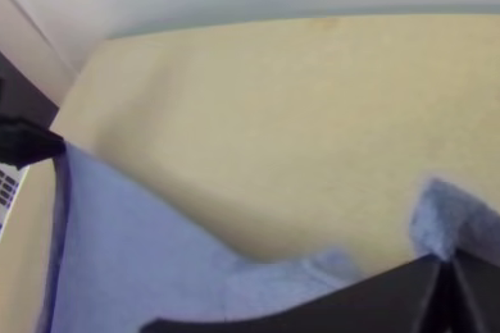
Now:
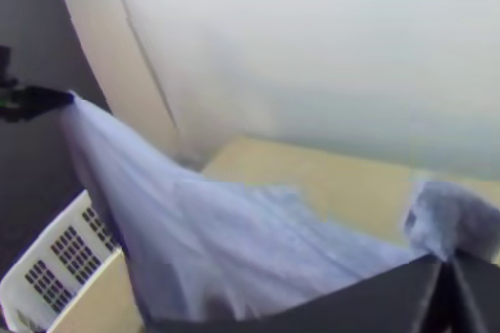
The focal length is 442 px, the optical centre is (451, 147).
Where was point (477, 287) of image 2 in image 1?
on the gripper
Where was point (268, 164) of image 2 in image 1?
[121, 66]
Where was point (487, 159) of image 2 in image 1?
out of view
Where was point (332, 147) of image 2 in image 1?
[191, 21]
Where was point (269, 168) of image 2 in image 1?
[122, 70]
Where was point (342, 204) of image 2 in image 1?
[188, 95]
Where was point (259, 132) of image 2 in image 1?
[120, 29]
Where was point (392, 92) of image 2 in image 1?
out of view
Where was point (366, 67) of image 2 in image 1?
out of view
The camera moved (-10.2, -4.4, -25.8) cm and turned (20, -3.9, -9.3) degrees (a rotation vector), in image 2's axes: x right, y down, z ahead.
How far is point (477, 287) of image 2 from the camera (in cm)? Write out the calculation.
Same point in image 1: it moves with the camera, so can't triangulate
Estimated depth ≈ 7.4 cm
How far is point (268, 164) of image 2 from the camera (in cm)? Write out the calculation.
Same point in image 1: (121, 66)
Lens distortion: too large to triangulate
Estimated depth ≈ 89.6 cm
